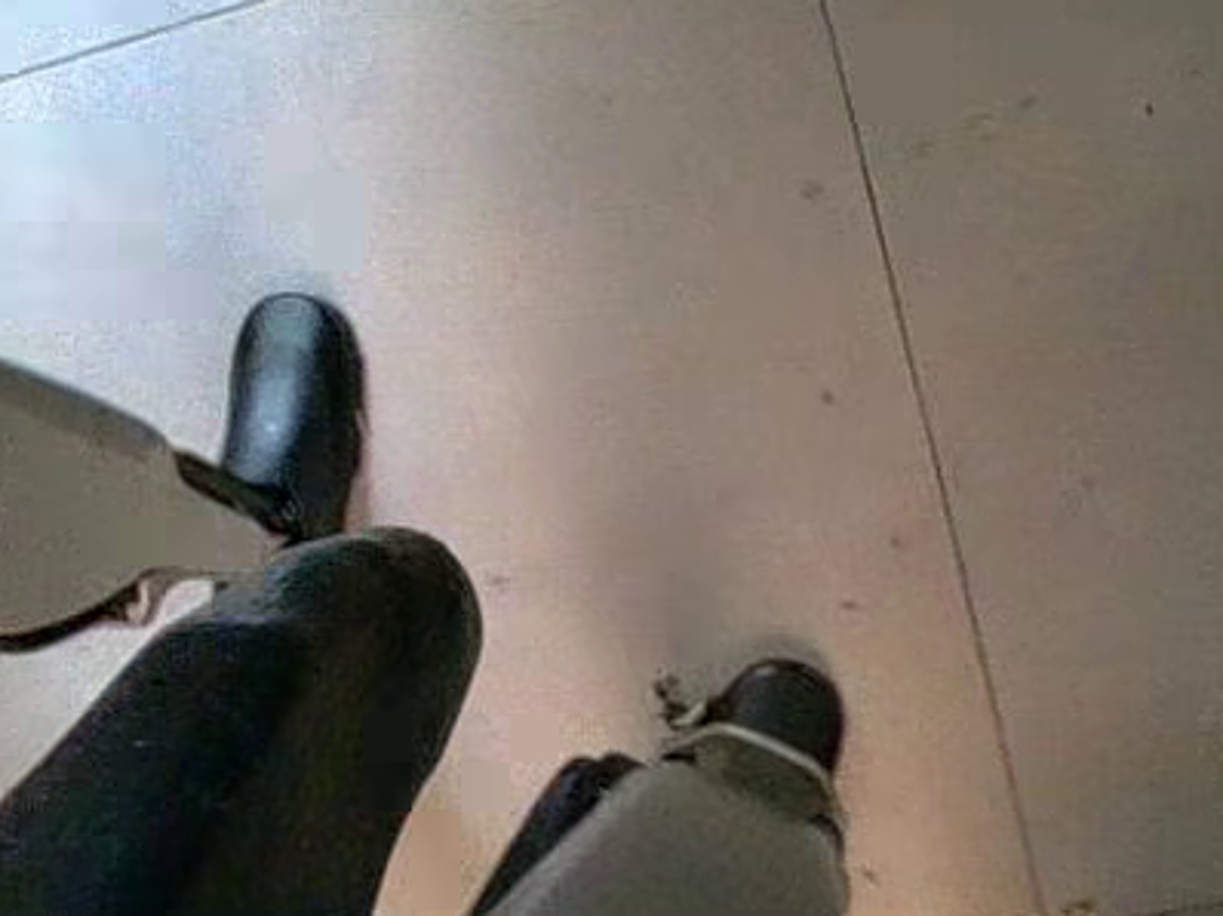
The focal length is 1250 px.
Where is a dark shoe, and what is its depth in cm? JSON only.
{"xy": [296, 367], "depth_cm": 62.1}
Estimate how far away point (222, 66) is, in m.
0.638
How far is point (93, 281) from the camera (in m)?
0.659
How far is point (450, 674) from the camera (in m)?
0.102
